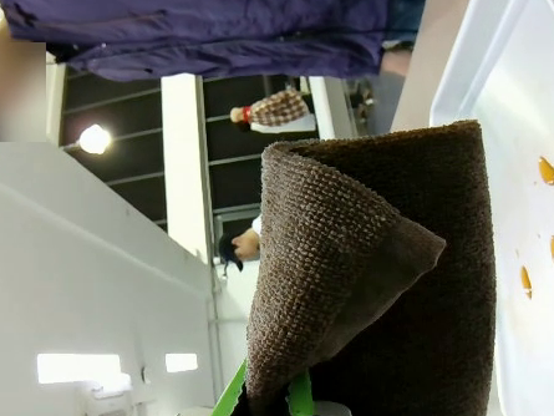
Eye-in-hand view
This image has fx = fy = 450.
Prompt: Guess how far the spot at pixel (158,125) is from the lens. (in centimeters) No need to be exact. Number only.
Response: 606

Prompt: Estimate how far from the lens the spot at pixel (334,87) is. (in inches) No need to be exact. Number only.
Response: 87

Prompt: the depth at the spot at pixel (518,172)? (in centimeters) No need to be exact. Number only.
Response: 34

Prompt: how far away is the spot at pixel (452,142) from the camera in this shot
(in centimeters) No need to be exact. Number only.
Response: 12

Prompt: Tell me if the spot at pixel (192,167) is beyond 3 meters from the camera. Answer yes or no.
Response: yes

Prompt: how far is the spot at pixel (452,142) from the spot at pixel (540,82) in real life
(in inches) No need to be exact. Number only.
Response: 9

